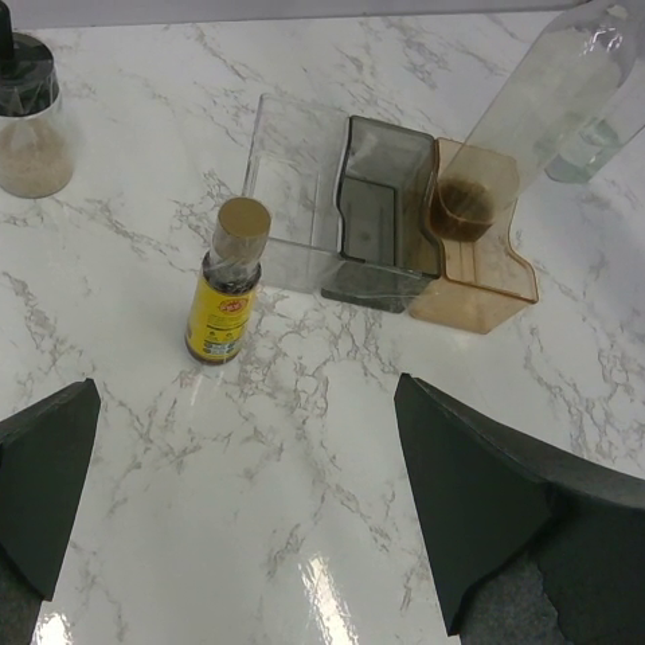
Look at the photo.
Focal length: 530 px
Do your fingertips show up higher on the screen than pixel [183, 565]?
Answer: yes
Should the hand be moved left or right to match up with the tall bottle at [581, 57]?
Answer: right
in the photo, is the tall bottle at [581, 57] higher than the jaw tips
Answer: yes
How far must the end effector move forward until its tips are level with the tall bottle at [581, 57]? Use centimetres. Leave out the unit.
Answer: 27.1
